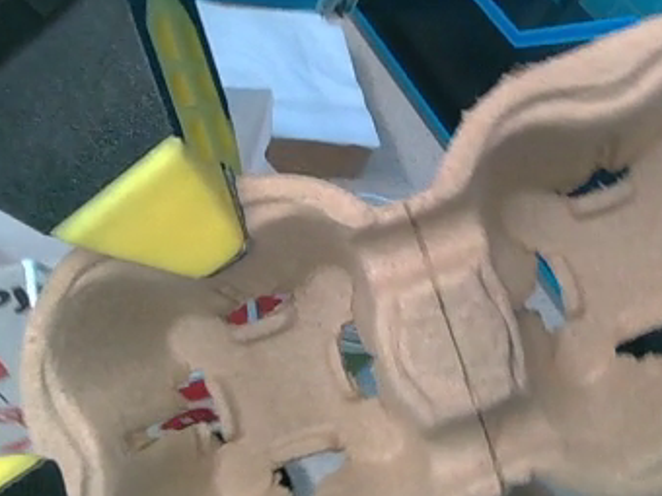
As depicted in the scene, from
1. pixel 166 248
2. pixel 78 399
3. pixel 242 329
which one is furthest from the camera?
pixel 242 329

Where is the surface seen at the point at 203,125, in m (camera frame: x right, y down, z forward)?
(-0.029, -0.028, 0.175)

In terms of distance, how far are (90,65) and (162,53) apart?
15mm

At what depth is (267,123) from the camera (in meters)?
0.430

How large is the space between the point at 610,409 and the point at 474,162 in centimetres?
7.8

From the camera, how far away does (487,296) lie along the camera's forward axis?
0.179 m

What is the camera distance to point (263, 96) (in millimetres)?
433

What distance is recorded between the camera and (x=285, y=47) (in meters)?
0.819

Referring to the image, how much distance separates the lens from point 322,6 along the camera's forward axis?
105.2 centimetres

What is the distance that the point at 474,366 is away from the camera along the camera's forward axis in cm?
17.5

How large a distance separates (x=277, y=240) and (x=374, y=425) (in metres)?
0.060

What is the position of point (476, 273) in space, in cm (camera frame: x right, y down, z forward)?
(3.4, 0.6, 17.9)

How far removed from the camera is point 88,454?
19.4 centimetres

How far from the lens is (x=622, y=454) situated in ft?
0.600

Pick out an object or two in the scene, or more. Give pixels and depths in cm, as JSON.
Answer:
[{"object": "brown pulp cup carrier", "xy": [470, 318], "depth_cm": 17.7}]

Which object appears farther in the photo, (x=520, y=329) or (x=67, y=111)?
(x=520, y=329)

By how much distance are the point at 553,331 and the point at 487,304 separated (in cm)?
4.4

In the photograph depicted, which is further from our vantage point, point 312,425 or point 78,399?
point 312,425
